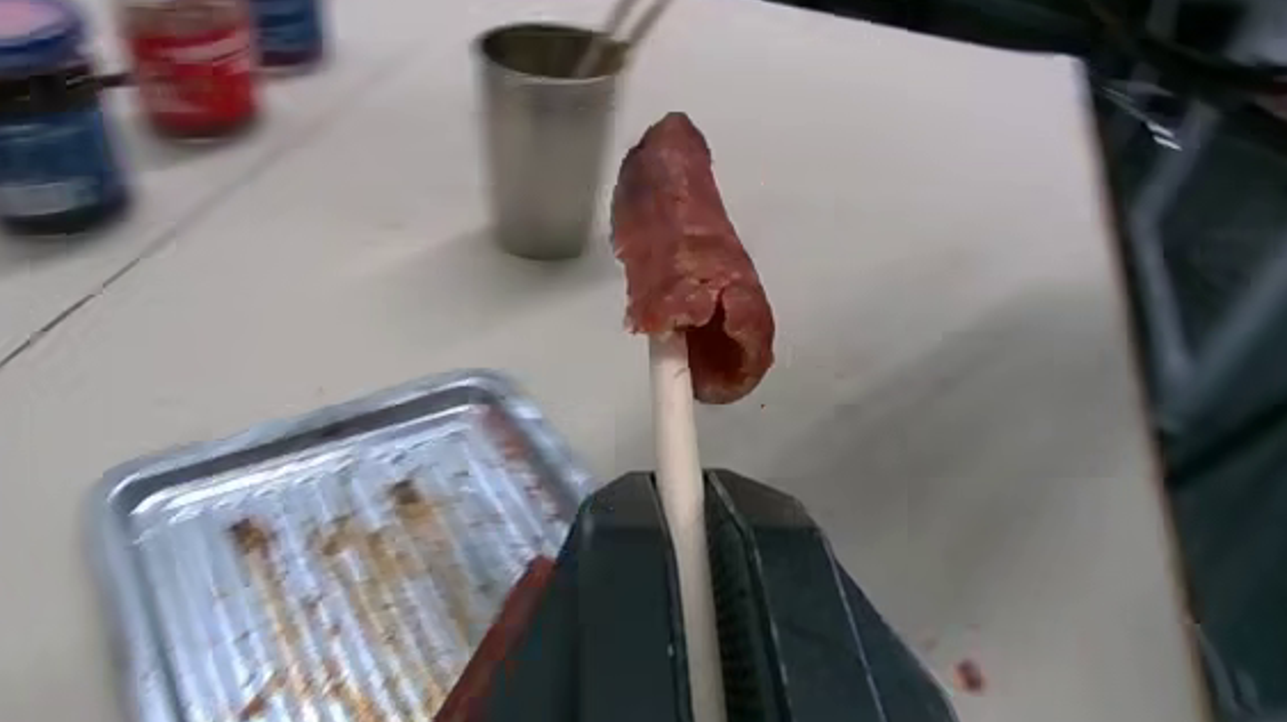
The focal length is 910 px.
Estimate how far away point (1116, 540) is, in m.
0.305
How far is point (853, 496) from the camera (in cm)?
30.6
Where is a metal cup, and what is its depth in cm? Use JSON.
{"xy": [547, 119], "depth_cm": 35.8}
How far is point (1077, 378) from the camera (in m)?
0.373
